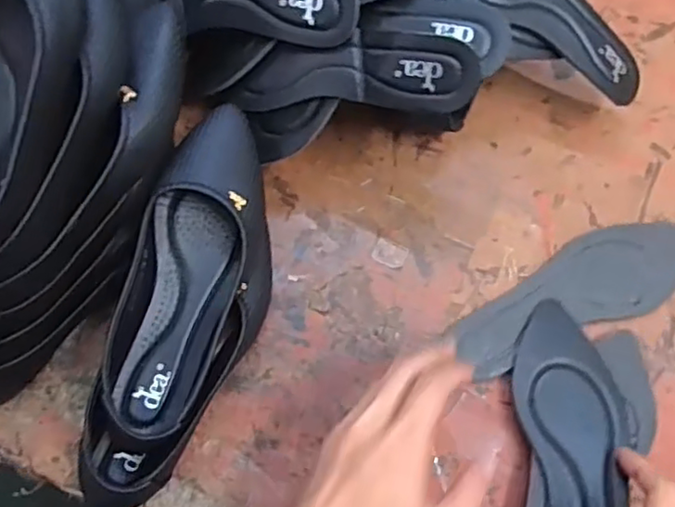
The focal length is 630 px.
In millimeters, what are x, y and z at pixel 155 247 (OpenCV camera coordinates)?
(-132, -4, 451)

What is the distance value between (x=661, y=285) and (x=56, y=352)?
488mm

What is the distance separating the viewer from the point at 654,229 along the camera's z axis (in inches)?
21.46

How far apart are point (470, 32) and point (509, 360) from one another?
0.801 feet

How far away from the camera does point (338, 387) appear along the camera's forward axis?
1.599 feet

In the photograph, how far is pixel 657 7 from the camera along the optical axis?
0.640 meters

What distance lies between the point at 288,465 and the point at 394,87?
282mm

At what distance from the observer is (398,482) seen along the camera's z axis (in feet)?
1.148

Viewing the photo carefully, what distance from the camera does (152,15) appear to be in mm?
436

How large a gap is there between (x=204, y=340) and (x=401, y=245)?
0.185 m

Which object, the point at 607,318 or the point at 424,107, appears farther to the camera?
the point at 607,318

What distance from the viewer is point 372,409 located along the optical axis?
379 millimetres

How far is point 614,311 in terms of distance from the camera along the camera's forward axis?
1.728ft

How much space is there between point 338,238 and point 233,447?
18.8 centimetres

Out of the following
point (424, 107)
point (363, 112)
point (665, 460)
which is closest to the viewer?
point (424, 107)

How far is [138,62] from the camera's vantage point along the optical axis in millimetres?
426

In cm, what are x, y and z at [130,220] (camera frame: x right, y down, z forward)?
(-15.0, -2.4, 45.0)

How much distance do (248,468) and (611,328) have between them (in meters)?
0.308

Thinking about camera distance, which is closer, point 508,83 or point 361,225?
point 361,225

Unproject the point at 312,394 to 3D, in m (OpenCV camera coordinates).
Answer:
(-0.020, 0.108, 0.484)

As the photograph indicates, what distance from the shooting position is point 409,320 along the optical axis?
50.6 centimetres

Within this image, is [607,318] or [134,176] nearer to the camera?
[134,176]

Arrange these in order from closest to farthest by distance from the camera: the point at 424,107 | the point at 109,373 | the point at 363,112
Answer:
the point at 109,373, the point at 424,107, the point at 363,112
